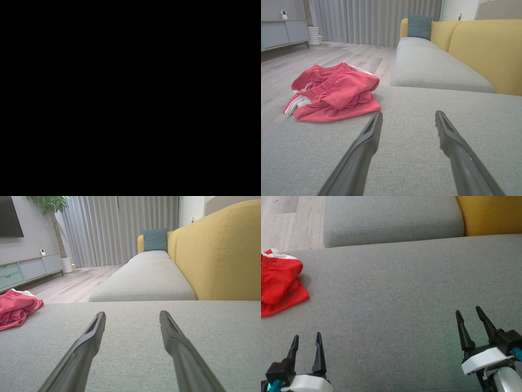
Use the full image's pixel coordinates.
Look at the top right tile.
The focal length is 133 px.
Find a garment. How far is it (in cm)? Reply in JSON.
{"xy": [333, 92], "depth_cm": 30.2}
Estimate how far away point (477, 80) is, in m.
0.709
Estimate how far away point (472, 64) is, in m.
1.012
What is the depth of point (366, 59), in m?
2.218
